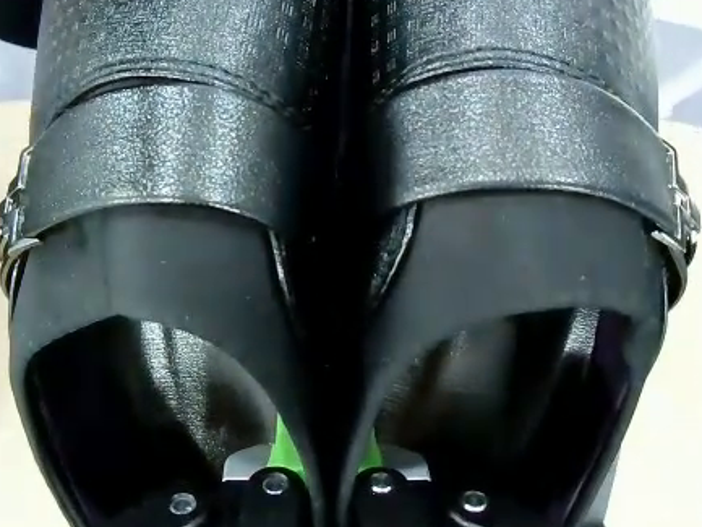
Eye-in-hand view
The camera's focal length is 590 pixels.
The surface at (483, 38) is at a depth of 9.5 cm.
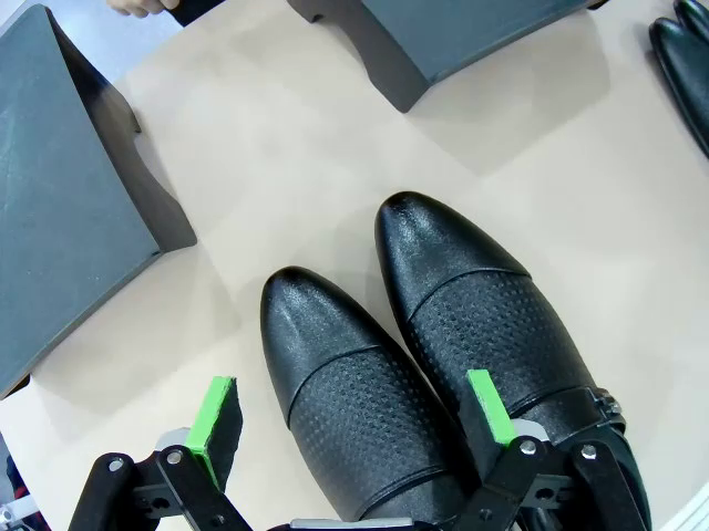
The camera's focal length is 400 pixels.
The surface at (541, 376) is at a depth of 17.1 cm.
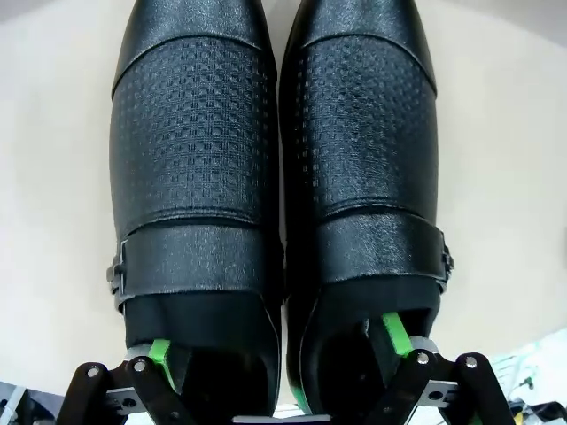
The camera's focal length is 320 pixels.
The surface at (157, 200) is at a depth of 10.8 cm.
